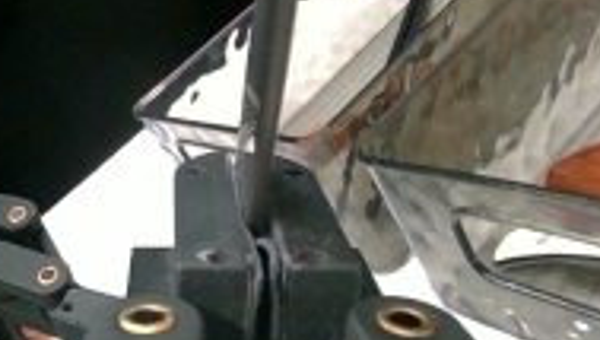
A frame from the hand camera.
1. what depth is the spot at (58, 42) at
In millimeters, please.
833 millimeters
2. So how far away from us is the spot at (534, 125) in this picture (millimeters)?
303 millimeters
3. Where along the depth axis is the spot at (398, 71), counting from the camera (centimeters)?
28 centimeters
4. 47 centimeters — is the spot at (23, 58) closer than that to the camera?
No
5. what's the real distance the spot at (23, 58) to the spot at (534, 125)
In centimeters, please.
67 centimeters
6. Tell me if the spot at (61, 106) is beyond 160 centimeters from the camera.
No
